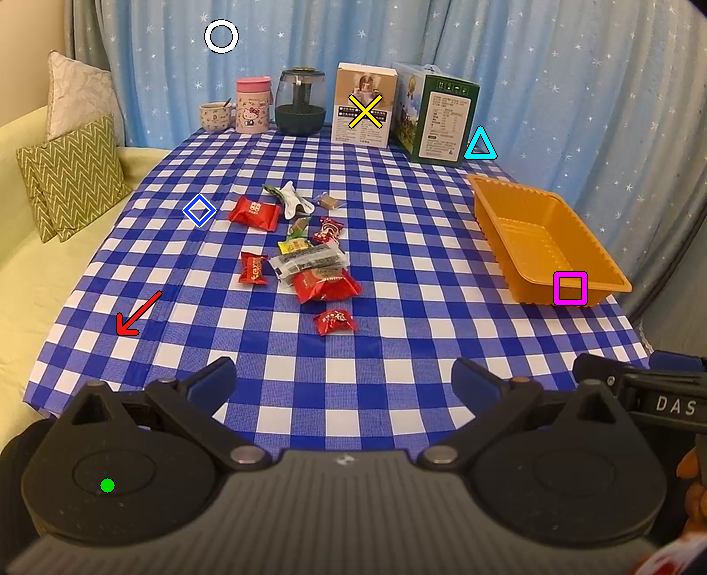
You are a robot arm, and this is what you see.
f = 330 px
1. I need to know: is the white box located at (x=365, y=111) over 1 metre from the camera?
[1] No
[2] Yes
1
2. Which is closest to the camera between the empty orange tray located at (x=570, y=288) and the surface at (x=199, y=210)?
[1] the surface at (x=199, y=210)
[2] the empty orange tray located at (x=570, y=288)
2
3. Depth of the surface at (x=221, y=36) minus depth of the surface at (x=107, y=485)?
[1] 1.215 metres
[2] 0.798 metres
2
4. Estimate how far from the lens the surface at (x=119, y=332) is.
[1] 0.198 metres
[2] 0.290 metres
2
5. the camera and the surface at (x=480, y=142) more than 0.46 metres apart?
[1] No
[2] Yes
2
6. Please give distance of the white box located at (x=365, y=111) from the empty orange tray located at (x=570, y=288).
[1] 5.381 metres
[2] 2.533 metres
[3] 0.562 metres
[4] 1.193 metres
3
